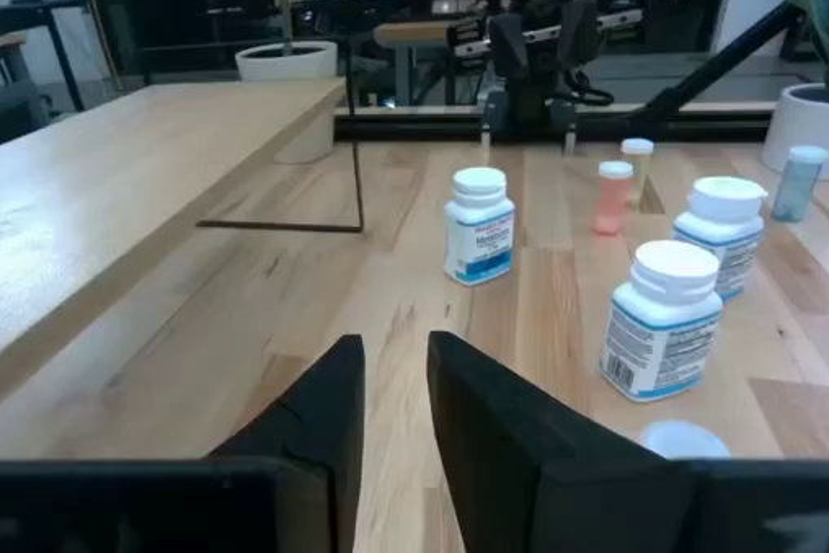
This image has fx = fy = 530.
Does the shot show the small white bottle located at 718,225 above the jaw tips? yes
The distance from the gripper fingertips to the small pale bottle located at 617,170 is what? 415 millimeters
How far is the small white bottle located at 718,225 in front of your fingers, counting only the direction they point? 238 millimeters
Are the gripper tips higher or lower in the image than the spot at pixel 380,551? higher
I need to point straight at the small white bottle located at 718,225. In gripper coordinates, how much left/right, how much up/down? right by 235 millimeters, then down by 38 millimeters
